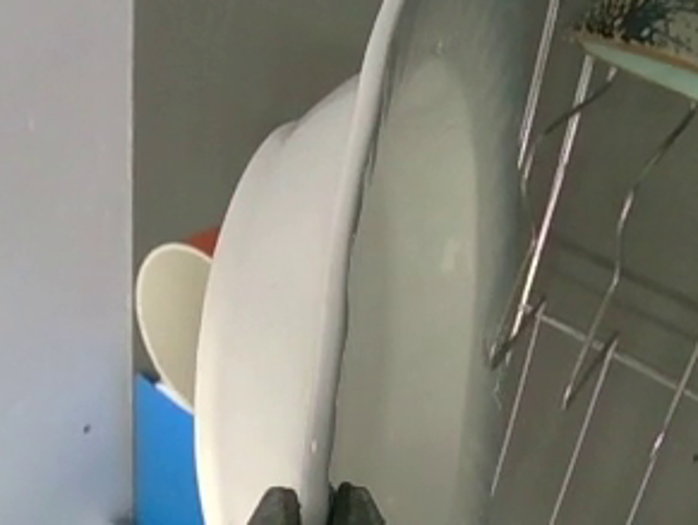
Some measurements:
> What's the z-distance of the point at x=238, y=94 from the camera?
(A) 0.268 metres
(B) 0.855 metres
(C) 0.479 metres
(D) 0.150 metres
C
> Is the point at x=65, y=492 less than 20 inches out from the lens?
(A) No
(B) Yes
A
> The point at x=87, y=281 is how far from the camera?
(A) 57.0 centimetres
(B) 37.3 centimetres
A
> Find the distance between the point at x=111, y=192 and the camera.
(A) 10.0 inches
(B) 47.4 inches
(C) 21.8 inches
C
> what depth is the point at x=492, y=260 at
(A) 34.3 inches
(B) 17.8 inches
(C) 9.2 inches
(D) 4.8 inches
C
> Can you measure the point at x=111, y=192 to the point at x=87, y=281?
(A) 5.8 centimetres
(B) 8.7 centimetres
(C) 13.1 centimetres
A
